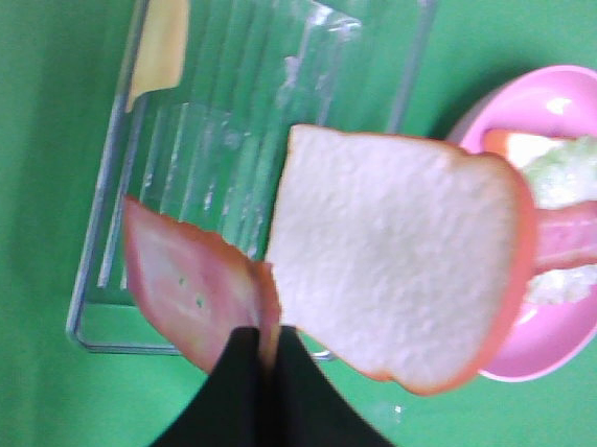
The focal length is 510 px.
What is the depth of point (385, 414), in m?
0.359
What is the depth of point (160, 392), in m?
0.284
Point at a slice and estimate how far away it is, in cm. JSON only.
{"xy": [403, 237], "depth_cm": 21.3}
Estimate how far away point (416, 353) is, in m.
0.203
